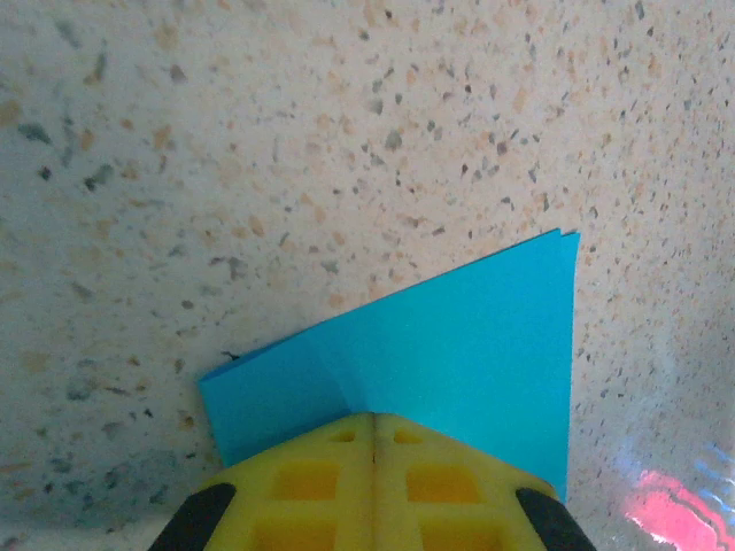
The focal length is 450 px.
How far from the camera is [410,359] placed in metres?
0.096

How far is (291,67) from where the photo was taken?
0.069 meters

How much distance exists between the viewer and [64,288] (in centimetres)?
6.0

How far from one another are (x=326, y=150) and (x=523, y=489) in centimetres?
6.0

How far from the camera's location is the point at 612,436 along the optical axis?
16.0 centimetres

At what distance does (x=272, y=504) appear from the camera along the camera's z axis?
0.060 m

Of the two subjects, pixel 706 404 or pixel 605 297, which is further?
pixel 706 404

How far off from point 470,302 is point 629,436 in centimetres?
11.5

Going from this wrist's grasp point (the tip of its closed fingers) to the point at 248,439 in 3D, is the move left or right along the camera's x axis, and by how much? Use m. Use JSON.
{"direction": "left", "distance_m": 0.022}

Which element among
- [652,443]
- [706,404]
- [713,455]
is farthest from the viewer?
[713,455]

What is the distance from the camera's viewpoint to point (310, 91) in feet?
0.236

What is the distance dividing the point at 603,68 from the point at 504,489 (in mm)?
103

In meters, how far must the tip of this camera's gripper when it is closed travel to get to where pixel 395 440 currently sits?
0.015

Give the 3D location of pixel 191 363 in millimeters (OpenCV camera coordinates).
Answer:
(-28, 14, 71)

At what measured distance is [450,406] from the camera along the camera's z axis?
10.7cm

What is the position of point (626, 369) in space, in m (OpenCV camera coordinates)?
(0.090, 0.033, 0.154)

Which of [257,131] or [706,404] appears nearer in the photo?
[257,131]

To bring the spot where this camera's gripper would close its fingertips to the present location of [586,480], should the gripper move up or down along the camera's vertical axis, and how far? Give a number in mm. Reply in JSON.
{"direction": "down", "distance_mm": 38}

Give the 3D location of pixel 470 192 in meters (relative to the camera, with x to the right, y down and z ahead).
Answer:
(0.022, -0.018, 0.096)

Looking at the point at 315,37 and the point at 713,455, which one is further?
the point at 713,455

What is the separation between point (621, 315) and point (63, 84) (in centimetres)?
15.4

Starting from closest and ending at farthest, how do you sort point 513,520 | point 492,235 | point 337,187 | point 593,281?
1. point 513,520
2. point 337,187
3. point 492,235
4. point 593,281

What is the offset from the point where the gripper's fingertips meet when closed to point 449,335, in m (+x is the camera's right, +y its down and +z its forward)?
(0.017, -0.021, 0.008)

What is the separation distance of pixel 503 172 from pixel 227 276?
0.064 metres

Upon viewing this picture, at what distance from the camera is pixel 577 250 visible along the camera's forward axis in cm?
12.1

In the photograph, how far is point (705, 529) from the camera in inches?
9.83
